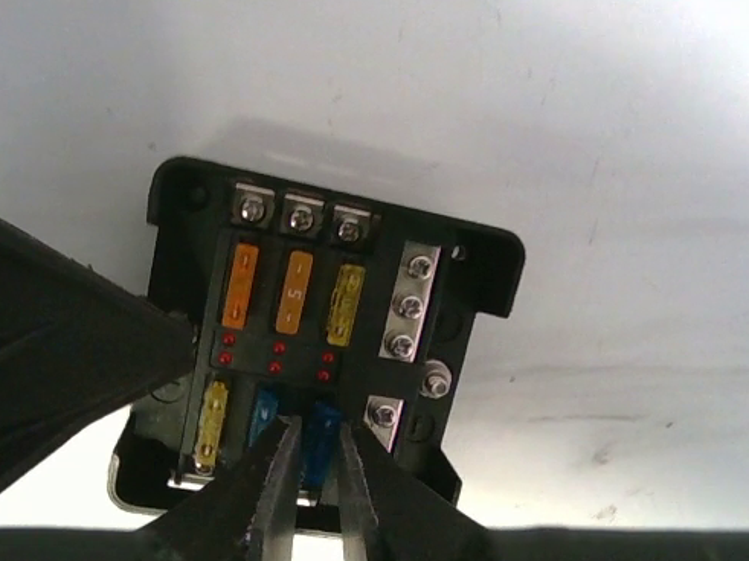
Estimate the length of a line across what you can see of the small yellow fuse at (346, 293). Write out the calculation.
Physical size ~ 2.1 cm
Edges: (334, 345), (353, 265)
Apparent size = sqrt((353 - 334)**2 + (345 - 265)**2) = 82 px
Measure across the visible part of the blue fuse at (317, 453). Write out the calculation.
Physical size ~ 2.3 cm
Edges: (312, 490), (326, 404)
Apparent size = sqrt((326 - 312)**2 + (490 - 404)**2) = 87 px
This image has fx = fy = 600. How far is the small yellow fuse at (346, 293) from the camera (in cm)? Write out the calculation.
Depth = focal length * physical size / apparent size = 600 * 2.1 / 82 = 15.4 cm
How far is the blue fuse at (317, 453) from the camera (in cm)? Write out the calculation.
Depth = focal length * physical size / apparent size = 600 * 2.3 / 87 = 15.9 cm
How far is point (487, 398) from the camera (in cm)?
19.6
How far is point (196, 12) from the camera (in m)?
0.15
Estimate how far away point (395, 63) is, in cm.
16.5
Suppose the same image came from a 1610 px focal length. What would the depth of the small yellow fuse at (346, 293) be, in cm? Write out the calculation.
Depth = focal length * physical size / apparent size = 1610 * 2.1 / 82 = 41.2 cm
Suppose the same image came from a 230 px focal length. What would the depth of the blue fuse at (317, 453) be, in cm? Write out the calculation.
Depth = focal length * physical size / apparent size = 230 * 2.3 / 87 = 6.1 cm
